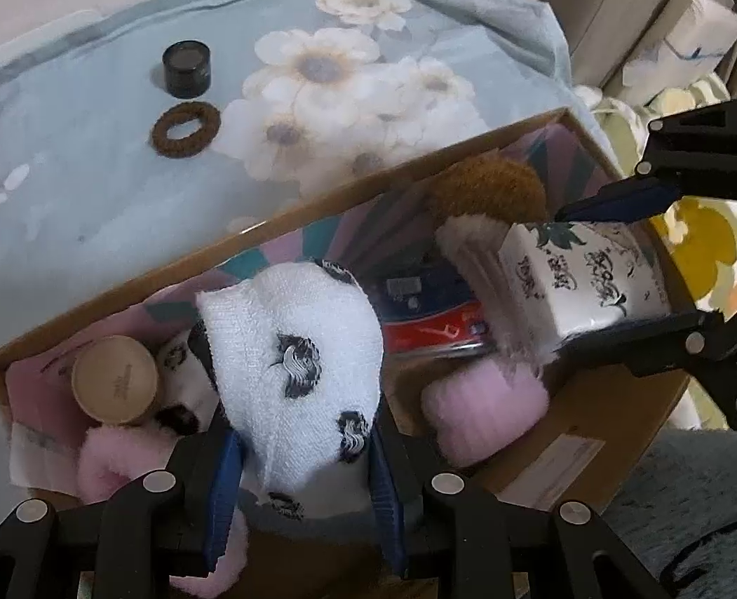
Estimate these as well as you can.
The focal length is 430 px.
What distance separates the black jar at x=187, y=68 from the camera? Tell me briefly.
About 0.267 m.

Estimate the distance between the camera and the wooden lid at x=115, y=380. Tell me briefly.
About 0.149 m from the camera.

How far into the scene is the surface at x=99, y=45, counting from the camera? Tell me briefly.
Close to 0.276 m.

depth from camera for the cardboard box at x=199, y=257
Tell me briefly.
Looks like 0.158 m.

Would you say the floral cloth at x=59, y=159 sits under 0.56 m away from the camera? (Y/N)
Y

